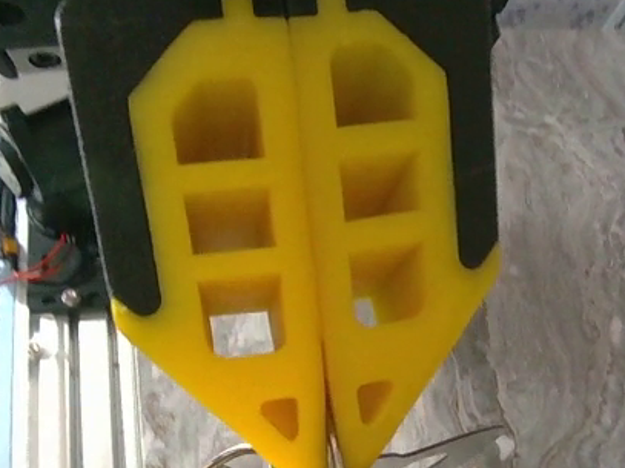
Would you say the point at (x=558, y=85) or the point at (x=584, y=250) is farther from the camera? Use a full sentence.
Given the point at (x=558, y=85) and the point at (x=584, y=250), the farther one from the lens is the point at (x=558, y=85).
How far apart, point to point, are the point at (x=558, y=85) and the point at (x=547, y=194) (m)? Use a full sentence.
The distance separating the point at (x=558, y=85) and the point at (x=547, y=194) is roughly 0.185 m.
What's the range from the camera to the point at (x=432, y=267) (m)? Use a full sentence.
Measured from the camera, the point at (x=432, y=267) is 0.078 m away.
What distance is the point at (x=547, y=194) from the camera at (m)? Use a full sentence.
Looking through the camera, the point at (x=547, y=194) is about 0.654 m away.
